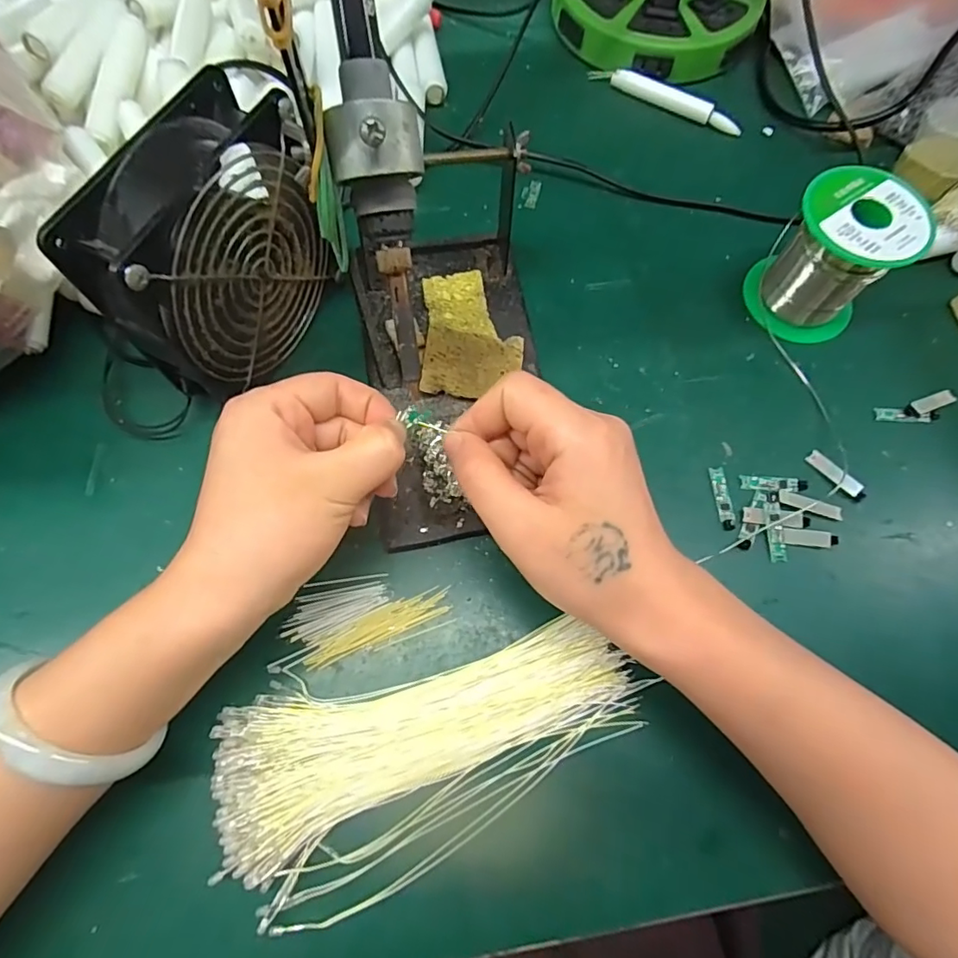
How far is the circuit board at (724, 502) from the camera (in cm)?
29.5
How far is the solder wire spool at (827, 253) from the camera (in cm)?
31.1
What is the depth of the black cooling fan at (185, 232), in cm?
26.6
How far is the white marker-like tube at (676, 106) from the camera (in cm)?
39.9
